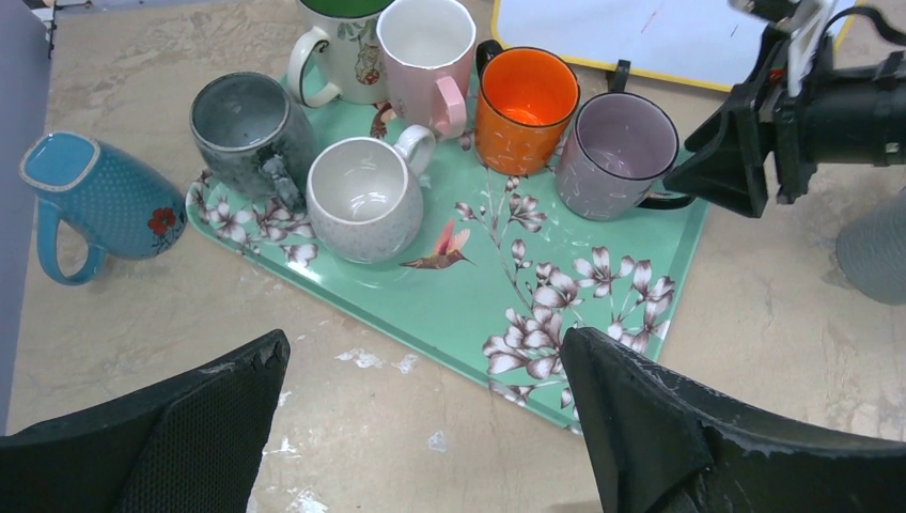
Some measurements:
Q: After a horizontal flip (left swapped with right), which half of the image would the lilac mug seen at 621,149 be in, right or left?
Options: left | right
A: left
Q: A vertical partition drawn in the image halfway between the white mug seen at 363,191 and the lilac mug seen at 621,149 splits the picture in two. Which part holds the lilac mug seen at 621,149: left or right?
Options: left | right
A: right
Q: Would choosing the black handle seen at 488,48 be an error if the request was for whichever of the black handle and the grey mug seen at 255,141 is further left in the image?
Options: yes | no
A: yes
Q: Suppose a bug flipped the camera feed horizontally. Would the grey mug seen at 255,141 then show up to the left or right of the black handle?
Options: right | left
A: right
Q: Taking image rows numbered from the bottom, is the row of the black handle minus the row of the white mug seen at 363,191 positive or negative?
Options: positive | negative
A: positive
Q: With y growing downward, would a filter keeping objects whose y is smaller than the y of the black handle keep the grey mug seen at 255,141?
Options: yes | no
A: no
